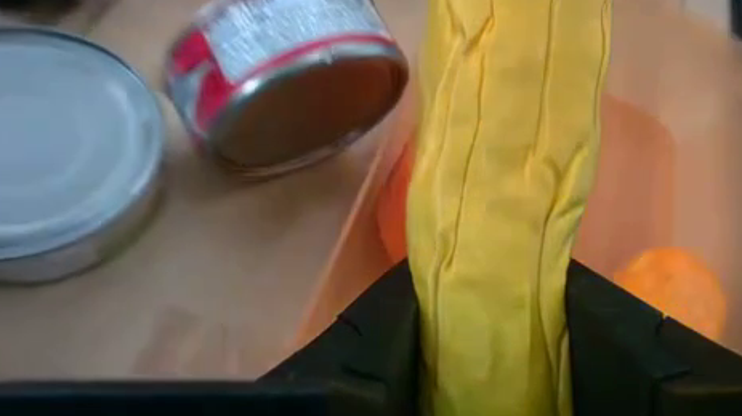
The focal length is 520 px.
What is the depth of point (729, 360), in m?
0.062
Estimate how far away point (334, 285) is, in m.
0.210
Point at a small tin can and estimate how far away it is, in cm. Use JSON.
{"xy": [286, 61], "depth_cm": 15.7}
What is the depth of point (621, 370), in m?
0.068
